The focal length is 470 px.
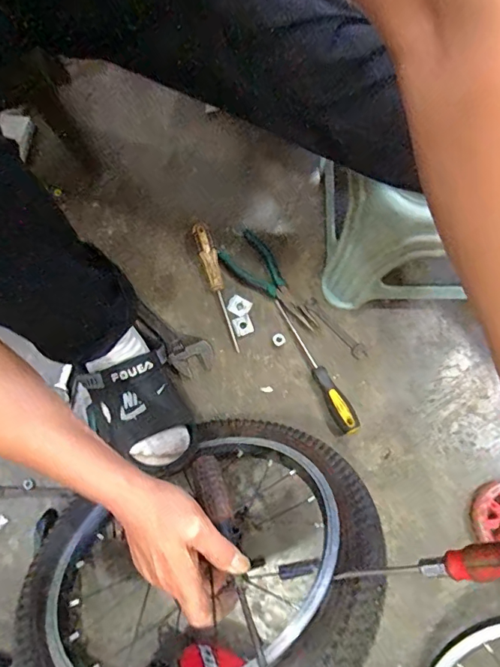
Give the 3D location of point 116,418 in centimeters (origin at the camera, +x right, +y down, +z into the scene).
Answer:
(-17.4, 11.0, 61.0)

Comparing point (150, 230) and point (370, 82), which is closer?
point (370, 82)

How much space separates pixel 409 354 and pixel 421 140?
0.513 m

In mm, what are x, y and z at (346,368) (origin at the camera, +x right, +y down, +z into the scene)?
(145, 52, 699)

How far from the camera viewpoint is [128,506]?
0.406 m

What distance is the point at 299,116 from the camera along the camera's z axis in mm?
519

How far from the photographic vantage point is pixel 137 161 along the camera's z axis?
816 mm

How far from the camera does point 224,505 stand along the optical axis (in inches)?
18.38

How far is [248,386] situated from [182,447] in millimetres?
139

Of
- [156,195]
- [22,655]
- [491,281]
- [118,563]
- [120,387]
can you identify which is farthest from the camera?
[156,195]

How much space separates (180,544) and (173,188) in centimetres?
60.9

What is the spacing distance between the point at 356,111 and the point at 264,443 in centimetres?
40.0

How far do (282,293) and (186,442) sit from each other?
0.866 ft

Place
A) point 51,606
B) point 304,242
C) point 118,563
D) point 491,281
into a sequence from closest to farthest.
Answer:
1. point 491,281
2. point 51,606
3. point 118,563
4. point 304,242

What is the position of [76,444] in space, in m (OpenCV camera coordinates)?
(-0.149, 0.095, 0.401)

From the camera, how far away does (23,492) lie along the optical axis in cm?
66.4

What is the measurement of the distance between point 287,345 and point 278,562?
30.3 cm

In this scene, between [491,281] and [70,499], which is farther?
[70,499]

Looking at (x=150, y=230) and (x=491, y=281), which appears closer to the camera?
(x=491, y=281)

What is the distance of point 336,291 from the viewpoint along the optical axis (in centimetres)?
69.8

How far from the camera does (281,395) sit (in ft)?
2.272

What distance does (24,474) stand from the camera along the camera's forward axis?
66.9cm

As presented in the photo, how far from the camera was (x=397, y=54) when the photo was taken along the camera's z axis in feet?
0.707
